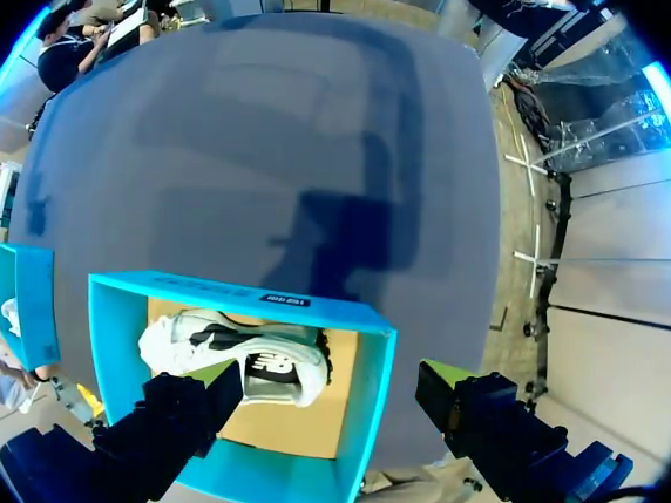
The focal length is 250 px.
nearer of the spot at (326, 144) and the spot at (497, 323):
the spot at (326, 144)
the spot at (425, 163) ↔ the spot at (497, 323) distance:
124 cm
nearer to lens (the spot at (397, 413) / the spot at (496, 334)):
the spot at (397, 413)
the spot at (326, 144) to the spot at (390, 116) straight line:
13 cm
